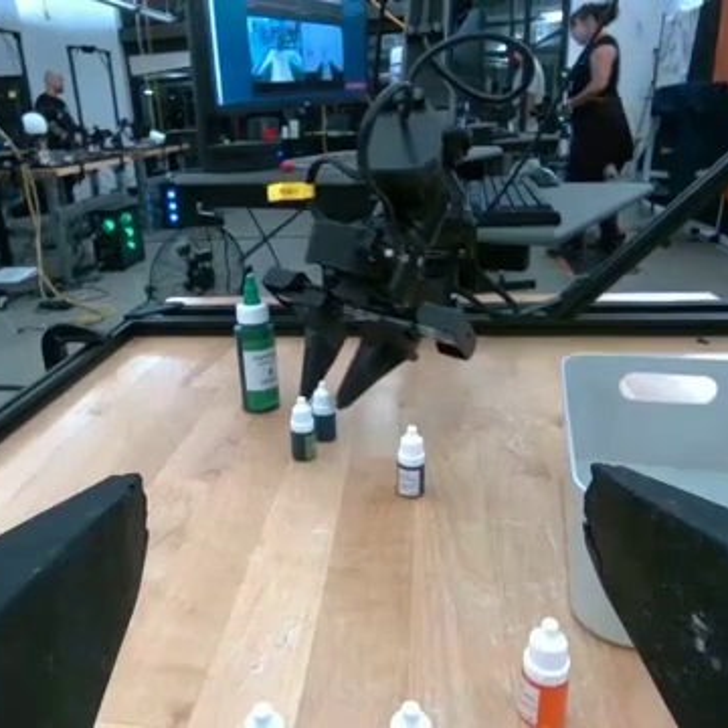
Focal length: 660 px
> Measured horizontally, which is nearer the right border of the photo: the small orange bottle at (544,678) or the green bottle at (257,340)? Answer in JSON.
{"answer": "the small orange bottle"}
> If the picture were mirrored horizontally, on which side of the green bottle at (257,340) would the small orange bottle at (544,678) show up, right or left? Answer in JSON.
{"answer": "left"}
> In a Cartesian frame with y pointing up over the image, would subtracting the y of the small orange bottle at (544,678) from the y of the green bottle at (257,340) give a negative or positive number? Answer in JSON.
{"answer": "positive"}
